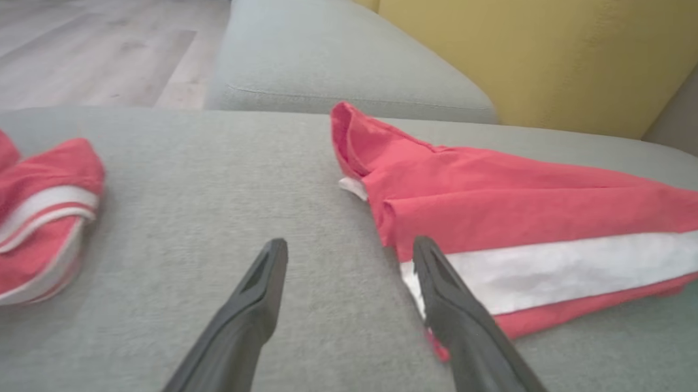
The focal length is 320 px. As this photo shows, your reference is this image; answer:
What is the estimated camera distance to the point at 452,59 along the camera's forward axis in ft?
2.884

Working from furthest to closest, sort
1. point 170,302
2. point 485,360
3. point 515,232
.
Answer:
point 515,232, point 170,302, point 485,360

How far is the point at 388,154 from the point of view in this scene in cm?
23.3

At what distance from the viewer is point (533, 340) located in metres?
0.166

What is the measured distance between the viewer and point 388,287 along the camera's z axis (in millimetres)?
179

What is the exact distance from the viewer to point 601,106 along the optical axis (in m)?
0.595

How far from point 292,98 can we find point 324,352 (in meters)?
0.452

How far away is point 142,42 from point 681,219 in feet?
7.013

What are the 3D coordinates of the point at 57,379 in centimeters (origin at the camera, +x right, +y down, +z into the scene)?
(-12.1, 7.6, 12.0)

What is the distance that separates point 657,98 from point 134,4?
3.101 m

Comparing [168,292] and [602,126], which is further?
[602,126]

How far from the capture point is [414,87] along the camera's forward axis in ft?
1.960

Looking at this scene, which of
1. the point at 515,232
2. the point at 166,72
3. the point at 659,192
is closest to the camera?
the point at 515,232

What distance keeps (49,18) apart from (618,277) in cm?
276.1

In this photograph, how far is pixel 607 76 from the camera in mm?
561

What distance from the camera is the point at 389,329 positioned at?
0.521ft

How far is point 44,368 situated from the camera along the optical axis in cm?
12.2

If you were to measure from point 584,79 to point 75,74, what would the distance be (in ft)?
5.541

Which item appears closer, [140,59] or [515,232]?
[515,232]

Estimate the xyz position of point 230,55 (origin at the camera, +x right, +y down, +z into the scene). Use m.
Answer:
(-0.222, -0.262, 0.610)

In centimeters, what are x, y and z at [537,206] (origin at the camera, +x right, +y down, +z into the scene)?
(11.4, 0.6, 19.2)

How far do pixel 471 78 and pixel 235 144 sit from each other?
694mm

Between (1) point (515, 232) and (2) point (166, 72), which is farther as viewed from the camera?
(2) point (166, 72)
